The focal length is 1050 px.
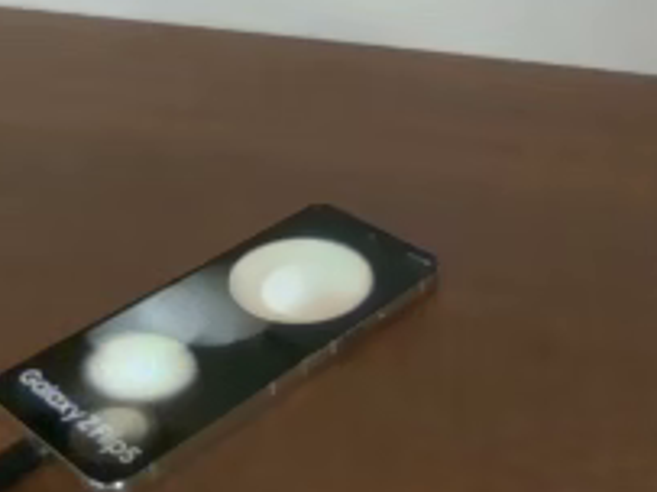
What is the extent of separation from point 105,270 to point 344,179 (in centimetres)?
12.3

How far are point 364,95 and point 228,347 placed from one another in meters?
0.23

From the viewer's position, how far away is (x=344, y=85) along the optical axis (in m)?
0.58

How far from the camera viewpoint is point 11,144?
20.39 inches

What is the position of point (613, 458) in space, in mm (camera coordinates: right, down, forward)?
(94, 69, 344)

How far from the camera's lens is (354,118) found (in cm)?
54.7

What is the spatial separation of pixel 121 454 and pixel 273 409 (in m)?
0.05

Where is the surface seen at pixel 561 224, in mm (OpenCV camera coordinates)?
(104, -10, 463)

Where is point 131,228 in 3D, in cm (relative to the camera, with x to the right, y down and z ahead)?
(-8.3, -0.8, 45.7)

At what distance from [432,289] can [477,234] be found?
0.05 meters

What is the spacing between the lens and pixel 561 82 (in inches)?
23.10

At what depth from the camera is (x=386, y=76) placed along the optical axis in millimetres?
591

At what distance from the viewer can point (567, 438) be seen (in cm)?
35.1

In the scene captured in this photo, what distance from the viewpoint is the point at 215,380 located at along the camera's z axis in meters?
0.36

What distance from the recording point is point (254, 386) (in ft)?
1.19

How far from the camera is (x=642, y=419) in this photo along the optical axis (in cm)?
35.9

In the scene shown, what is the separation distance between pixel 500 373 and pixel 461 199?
121 mm

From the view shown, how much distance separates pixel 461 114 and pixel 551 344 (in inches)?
7.59

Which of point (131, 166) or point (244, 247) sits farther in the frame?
point (131, 166)
